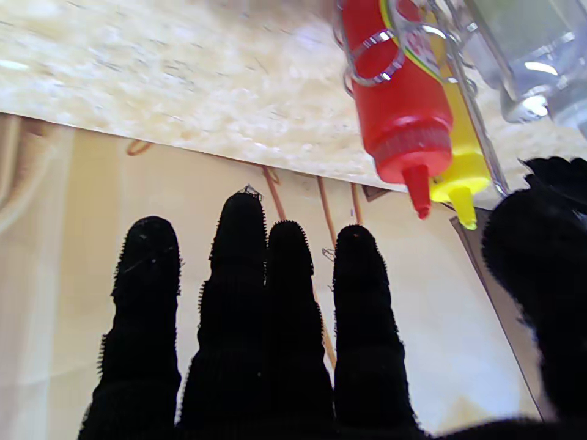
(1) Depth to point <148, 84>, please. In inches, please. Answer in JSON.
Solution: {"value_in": 11.2}
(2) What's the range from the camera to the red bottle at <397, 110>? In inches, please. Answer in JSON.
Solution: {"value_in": 6.4}
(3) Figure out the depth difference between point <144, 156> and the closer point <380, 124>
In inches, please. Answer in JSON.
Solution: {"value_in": 6.9}
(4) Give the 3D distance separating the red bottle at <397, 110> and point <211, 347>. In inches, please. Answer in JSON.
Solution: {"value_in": 5.5}
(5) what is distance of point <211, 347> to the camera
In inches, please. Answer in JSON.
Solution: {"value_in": 3.0}
